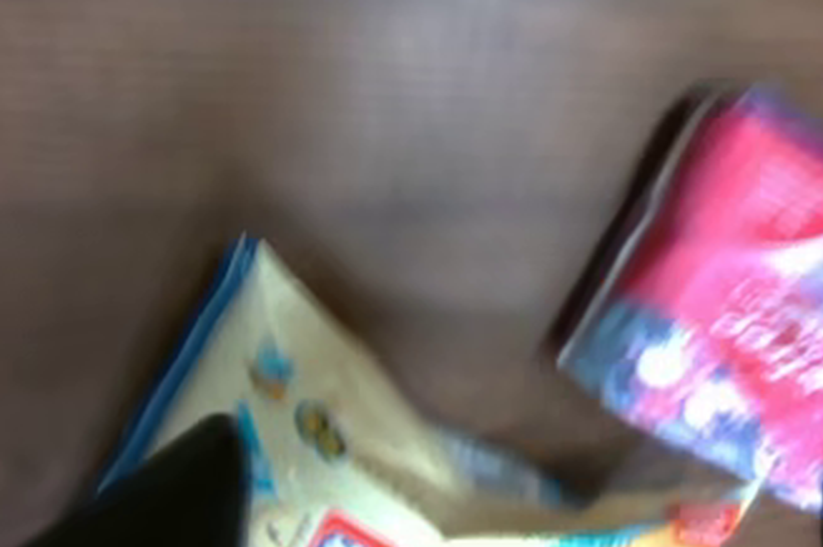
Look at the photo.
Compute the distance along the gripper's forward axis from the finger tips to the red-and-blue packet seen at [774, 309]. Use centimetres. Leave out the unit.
16.3

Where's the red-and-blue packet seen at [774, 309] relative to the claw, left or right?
right

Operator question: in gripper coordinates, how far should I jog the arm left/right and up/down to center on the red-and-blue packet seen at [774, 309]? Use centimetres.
right by 8.8; down by 9.6

